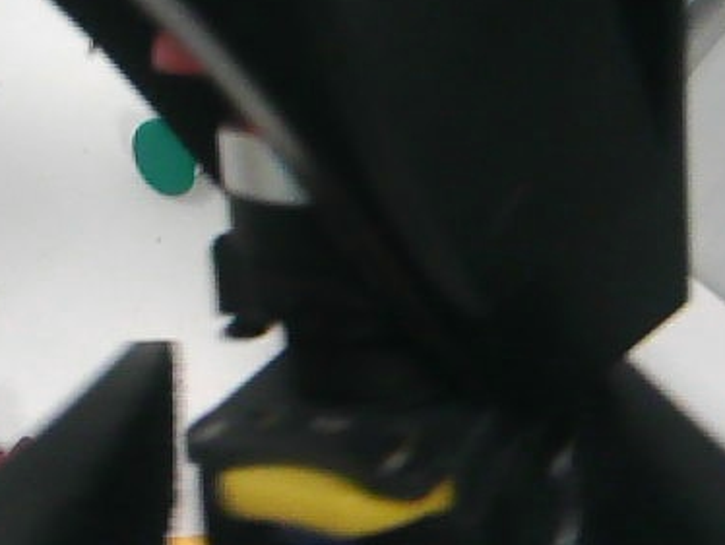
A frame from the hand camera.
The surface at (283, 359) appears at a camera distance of 10.5 centimeters.
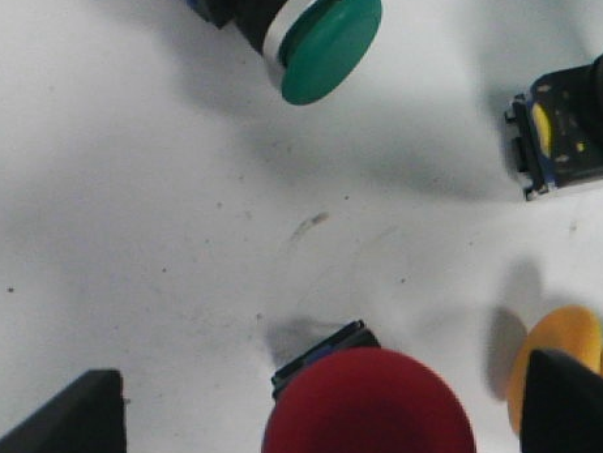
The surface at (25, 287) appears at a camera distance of 19.0 centimeters.
